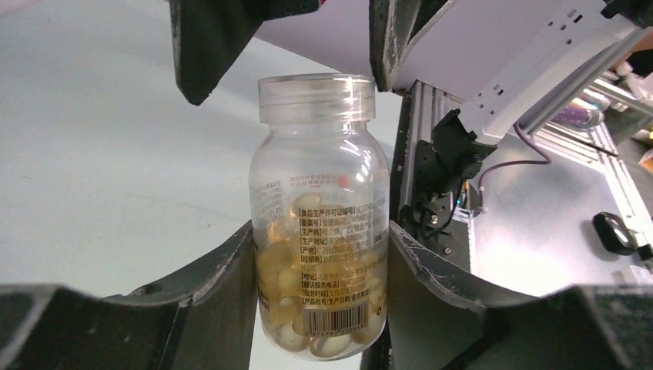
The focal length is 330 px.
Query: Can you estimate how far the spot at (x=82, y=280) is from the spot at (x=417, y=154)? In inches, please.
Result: 21.2 inches.
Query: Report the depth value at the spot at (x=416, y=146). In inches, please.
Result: 25.6 inches.
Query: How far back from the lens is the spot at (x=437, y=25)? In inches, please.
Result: 27.4 inches.
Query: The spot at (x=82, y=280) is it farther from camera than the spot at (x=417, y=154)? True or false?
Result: False.
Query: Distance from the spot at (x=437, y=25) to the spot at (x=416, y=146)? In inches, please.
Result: 10.7 inches.
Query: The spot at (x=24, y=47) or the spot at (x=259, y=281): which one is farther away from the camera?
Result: The spot at (x=24, y=47).
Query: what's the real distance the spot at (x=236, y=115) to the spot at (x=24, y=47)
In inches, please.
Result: 13.5 inches.
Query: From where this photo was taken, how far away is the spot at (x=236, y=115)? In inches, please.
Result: 22.4 inches.
